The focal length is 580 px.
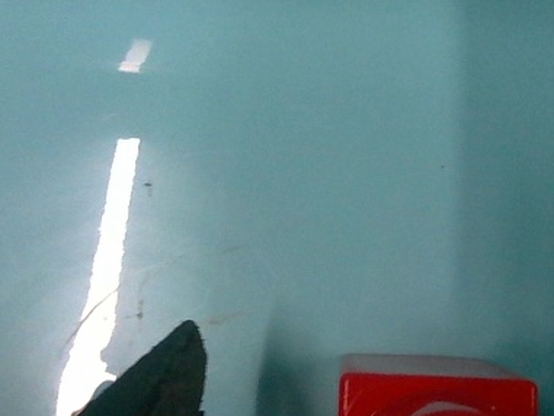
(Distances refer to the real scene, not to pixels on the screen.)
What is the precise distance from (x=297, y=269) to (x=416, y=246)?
26 millimetres

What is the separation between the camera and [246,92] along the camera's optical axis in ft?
0.445

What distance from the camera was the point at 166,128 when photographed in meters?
0.136

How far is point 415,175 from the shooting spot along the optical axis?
0.129 m

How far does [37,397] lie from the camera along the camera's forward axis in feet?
0.420

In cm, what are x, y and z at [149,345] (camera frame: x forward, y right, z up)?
(12.7, -2.7, -2.9)

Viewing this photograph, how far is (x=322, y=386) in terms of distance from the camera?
4.77 inches

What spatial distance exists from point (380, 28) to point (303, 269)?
59 millimetres

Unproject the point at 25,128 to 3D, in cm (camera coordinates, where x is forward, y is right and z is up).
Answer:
(14.0, -5.6, 1.8)

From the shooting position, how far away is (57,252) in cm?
13.3

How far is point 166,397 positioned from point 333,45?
0.287 feet

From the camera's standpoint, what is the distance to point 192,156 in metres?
0.134

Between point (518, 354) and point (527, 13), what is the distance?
79 mm

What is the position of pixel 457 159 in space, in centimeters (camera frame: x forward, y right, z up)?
(12.8, 4.0, 1.1)

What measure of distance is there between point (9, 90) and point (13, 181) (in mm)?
21

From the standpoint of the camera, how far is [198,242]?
130 millimetres

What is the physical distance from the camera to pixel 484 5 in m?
0.133
